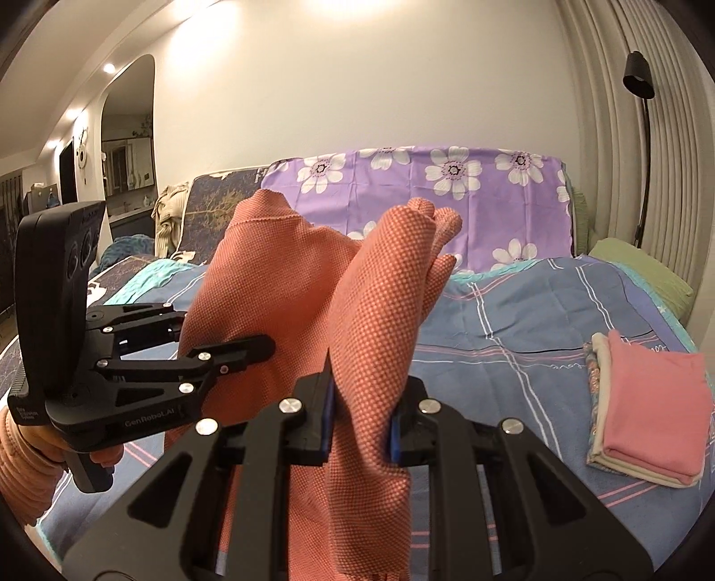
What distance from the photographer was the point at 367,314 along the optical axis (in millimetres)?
93

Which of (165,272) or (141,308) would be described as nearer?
(141,308)

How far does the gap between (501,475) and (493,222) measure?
1094 millimetres

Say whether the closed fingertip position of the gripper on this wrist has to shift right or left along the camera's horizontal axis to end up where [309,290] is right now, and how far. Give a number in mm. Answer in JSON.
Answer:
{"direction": "left", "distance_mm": 34}

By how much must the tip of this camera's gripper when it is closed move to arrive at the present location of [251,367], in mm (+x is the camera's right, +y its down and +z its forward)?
(-70, 17, 32)

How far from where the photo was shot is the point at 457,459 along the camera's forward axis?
5.7 centimetres

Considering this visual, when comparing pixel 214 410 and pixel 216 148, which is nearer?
pixel 214 410

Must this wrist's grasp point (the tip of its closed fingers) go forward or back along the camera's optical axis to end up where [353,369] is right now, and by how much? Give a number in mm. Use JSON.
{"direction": "back", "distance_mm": 39}

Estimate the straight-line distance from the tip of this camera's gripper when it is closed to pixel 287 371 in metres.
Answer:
0.060

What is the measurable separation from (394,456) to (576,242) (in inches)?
49.77

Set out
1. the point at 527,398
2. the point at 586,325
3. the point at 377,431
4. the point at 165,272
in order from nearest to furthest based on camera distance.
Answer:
the point at 377,431 < the point at 527,398 < the point at 586,325 < the point at 165,272

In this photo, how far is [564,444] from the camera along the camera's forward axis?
206 mm

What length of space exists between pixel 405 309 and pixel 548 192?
3.990 feet

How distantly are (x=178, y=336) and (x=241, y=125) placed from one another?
1.556 m

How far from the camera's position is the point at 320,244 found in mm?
199

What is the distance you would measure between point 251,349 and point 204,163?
5.638ft

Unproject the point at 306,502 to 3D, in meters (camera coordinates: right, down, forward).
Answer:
(-0.026, 0.111, 0.105)

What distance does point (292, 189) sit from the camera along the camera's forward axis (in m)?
1.207

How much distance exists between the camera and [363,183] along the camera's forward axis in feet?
3.667

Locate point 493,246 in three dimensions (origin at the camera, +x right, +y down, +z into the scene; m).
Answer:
(0.526, -0.142, 0.978)

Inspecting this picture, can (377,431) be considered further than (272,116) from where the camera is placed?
No

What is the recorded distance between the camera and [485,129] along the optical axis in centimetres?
105.0

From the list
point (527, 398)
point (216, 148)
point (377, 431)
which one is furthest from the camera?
point (216, 148)

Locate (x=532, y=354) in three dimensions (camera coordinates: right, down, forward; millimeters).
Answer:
(336, 137, 442)

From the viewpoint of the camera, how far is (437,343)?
0.512 metres

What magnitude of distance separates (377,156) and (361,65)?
54.6 cm

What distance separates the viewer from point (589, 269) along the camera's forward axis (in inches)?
21.91
